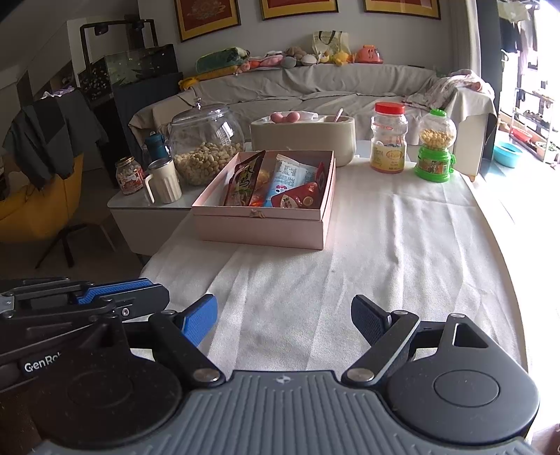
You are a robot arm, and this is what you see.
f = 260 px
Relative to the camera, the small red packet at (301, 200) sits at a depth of 15 inches.
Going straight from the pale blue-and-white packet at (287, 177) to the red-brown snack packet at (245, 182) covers 3 inches.
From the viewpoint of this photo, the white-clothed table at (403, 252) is 13 inches away.
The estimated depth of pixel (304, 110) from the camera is 62 inches.
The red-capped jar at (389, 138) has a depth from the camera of 19 inches.
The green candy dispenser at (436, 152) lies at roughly 18 inches from the camera.
